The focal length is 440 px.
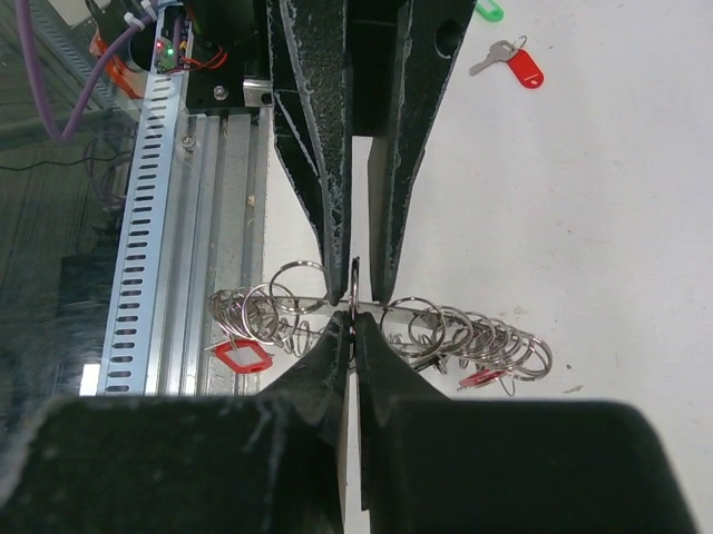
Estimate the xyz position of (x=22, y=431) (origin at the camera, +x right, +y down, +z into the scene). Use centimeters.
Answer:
(-25.2, 12.1, 32.3)

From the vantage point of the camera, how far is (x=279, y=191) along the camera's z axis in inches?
14.89

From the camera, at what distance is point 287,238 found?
14.32 inches

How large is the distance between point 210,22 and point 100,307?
0.275 metres

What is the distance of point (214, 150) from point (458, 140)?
22.3 centimetres

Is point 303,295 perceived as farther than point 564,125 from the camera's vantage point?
No

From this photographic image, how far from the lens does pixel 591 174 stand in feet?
1.211

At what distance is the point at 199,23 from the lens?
15.80 inches

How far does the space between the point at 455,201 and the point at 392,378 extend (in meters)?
0.300

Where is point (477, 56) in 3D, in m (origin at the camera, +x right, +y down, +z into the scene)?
(0.115, -0.207, 0.416)

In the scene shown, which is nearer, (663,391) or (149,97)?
(663,391)

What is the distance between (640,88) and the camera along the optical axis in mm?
394

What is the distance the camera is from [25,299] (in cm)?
37.2

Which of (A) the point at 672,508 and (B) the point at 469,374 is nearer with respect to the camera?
(A) the point at 672,508

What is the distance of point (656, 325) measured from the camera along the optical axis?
0.326 metres

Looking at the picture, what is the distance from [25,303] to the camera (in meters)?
0.370

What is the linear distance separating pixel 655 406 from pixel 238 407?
1.193ft
